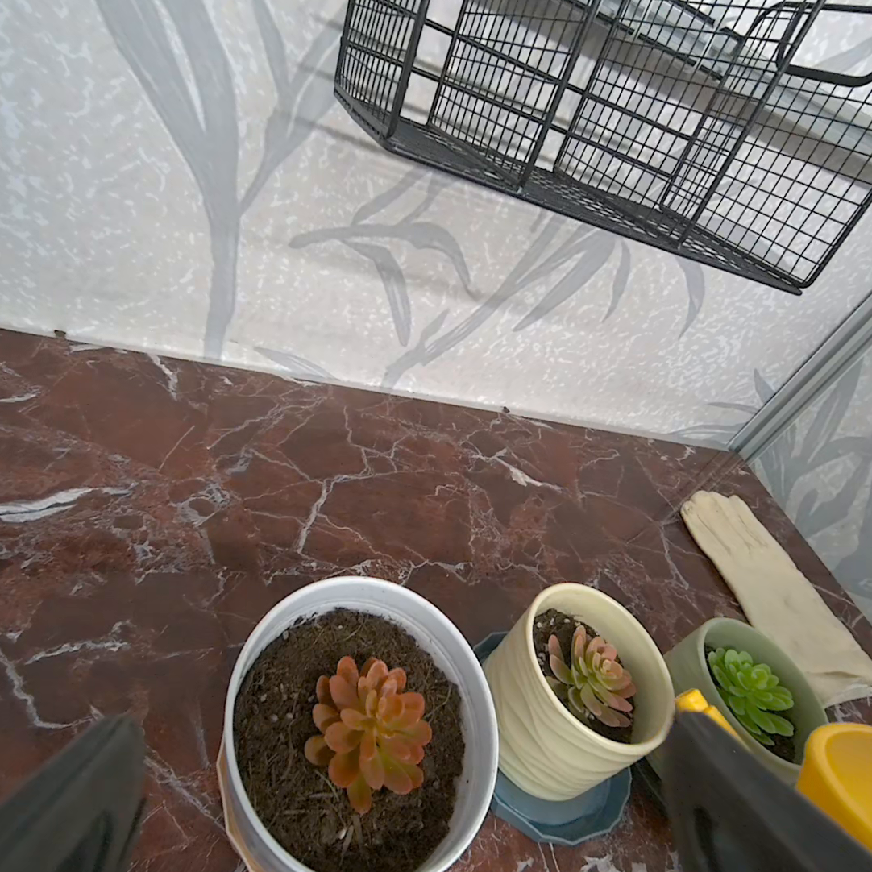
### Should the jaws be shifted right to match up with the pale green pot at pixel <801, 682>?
Yes.

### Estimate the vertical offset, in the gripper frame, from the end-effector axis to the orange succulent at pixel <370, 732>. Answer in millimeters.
down 143

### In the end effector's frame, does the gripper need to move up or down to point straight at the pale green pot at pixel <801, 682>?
down

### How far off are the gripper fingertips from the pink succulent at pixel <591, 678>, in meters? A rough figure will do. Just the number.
0.30

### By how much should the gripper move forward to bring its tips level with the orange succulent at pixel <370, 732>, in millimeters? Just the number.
105

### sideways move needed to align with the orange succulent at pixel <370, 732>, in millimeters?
left 13

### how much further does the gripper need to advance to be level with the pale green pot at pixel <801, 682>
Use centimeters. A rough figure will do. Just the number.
22

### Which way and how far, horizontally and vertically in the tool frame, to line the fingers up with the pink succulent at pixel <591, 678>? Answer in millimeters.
right 124, down 198

